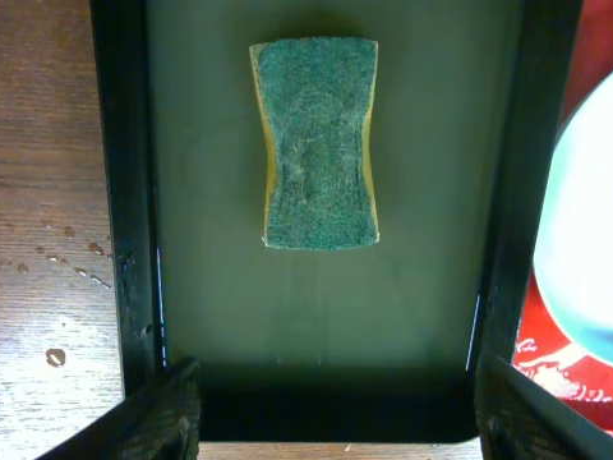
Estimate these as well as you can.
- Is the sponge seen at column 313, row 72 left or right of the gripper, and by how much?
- 1.2 cm left
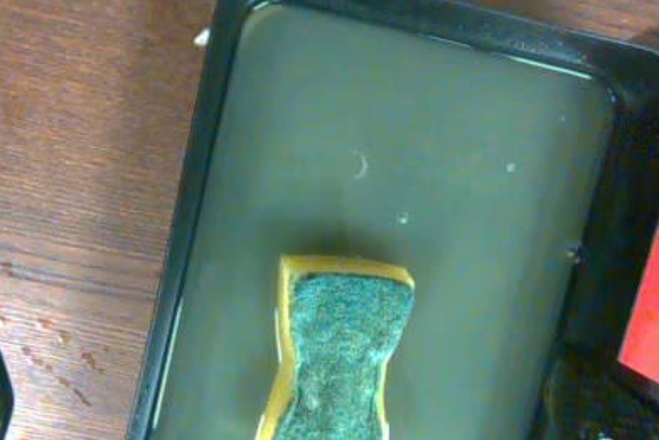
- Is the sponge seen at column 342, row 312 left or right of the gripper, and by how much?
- 2.5 cm right
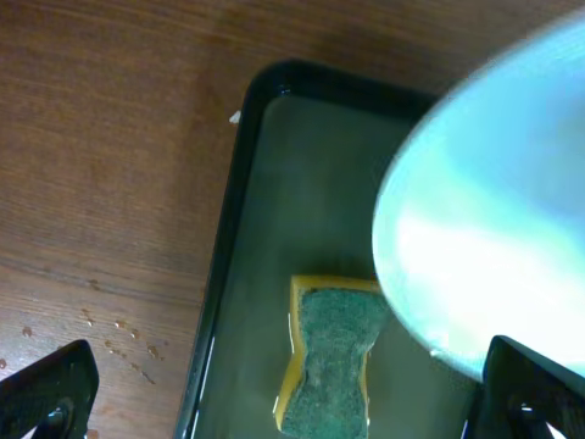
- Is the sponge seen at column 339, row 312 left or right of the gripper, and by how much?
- 2.7 cm right
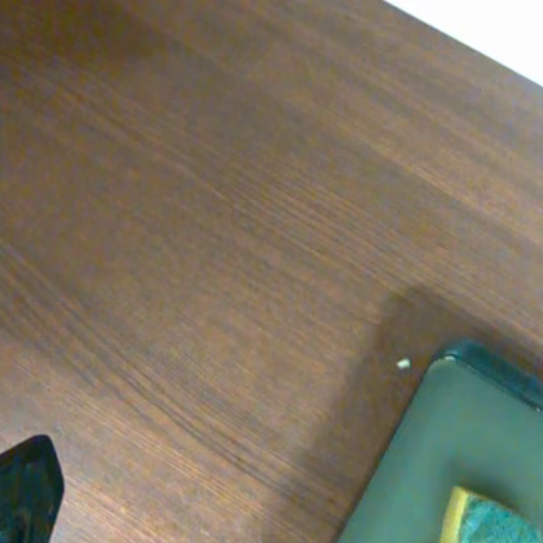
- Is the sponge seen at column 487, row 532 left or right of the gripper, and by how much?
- 11.2 cm right
